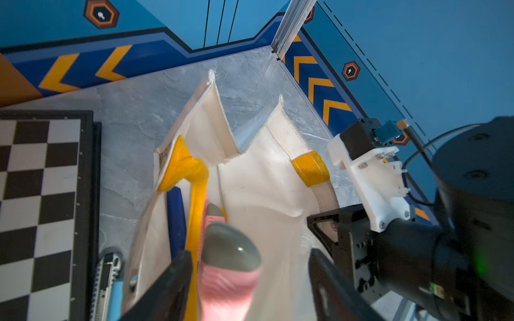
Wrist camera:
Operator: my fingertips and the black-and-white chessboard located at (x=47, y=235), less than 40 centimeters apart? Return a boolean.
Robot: true
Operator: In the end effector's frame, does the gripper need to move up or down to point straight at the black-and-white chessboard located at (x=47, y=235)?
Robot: down
